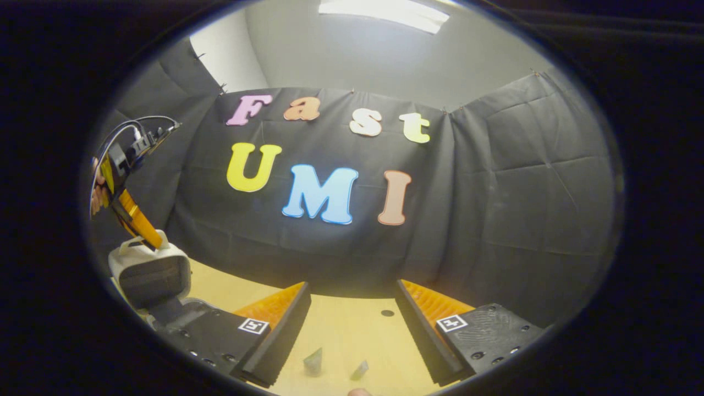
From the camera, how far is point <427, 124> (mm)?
913 mm

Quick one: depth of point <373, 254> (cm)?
75.4 cm

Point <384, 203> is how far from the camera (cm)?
79.3 cm

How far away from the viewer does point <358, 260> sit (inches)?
29.3 in

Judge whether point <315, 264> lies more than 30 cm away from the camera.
Yes

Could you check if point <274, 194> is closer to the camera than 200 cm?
Yes

